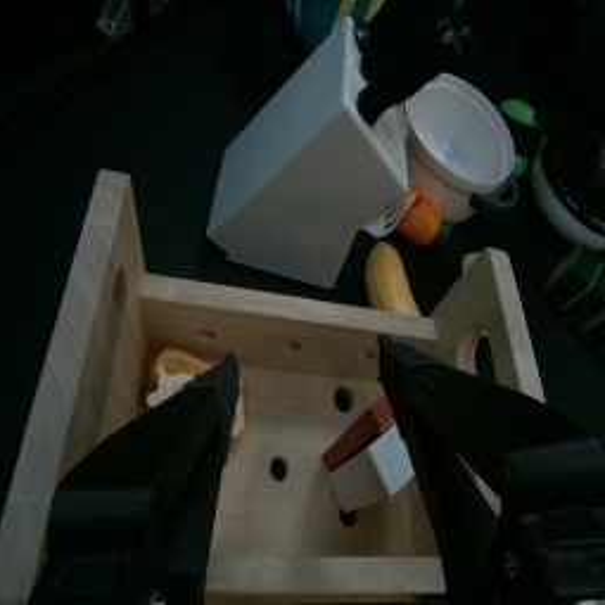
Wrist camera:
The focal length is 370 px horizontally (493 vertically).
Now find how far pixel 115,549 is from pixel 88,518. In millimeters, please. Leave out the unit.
7

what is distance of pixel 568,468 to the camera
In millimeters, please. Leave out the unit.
72

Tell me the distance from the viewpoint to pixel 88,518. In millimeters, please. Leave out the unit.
69

